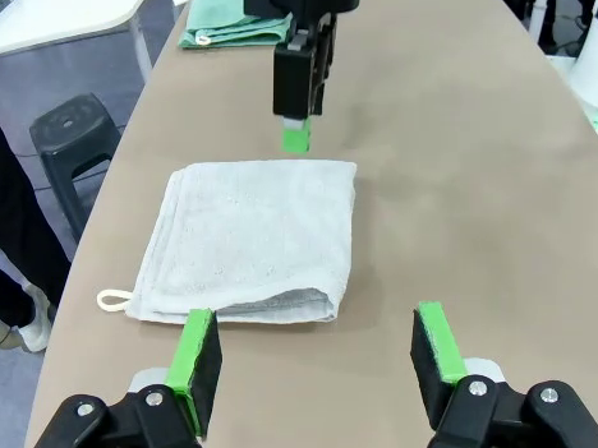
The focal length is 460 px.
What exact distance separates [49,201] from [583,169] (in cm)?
191.5

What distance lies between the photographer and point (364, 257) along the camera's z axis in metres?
0.41

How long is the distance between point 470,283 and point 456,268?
2.0 cm

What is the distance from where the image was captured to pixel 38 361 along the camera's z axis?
129.3 centimetres

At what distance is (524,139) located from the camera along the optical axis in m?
0.49

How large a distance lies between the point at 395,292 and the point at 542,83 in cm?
40.4

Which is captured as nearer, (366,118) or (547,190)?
(547,190)

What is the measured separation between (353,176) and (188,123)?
8.89 inches

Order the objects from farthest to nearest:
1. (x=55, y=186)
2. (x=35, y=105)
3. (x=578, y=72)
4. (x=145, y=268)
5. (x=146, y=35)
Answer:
(x=146, y=35)
(x=35, y=105)
(x=55, y=186)
(x=578, y=72)
(x=145, y=268)

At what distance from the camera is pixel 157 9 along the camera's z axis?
279.7 centimetres

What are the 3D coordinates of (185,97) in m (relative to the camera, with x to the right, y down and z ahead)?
(-0.151, -0.166, 0.587)

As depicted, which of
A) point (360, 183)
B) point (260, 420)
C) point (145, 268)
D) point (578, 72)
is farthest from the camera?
point (578, 72)

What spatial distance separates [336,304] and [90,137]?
4.035ft

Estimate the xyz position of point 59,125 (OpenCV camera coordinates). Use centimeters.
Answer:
(-79.1, -31.4, 136.4)

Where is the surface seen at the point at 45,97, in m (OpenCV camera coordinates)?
(-1.424, -0.688, 2.260)

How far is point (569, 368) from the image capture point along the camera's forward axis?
0.32m

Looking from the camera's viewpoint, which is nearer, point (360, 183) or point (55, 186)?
point (360, 183)

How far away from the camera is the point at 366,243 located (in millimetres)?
418

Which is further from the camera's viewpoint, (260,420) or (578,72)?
(578,72)

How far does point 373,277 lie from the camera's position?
0.39 metres

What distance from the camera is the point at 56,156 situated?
1288mm

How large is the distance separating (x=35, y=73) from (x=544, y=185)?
115.09 inches

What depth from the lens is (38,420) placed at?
323 millimetres
